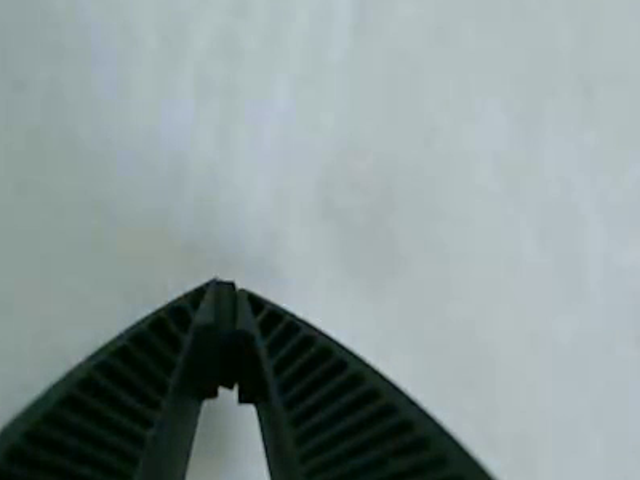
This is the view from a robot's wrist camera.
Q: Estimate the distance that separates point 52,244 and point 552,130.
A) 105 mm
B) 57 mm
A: A) 105 mm
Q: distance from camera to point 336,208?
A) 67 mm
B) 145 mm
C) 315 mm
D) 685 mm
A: B) 145 mm
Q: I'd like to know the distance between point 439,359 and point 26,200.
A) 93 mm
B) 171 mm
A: A) 93 mm
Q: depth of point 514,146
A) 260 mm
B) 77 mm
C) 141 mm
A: C) 141 mm
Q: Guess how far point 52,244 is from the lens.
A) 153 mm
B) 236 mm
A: A) 153 mm
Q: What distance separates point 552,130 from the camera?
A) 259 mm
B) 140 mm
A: B) 140 mm
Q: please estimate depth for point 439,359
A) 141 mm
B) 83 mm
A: A) 141 mm
